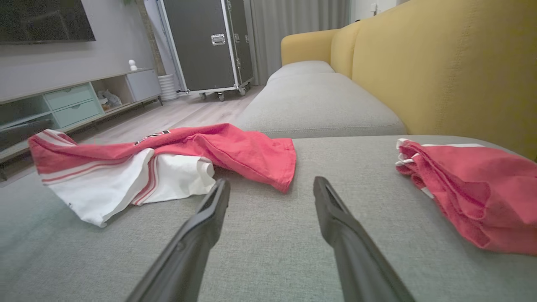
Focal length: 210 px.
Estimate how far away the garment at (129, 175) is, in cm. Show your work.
Physical span: about 34.9 cm
Edges: (41, 179), (294, 170)
Apparent span = sqrt((294 - 41)^2 + (179 - 170)^2) = 253 px
Depth = focal length * physical span / apparent span = 210 * 34.9 / 253 = 29.0 cm
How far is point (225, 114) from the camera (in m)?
2.098
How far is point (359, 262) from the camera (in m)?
0.063
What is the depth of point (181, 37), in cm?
235.6
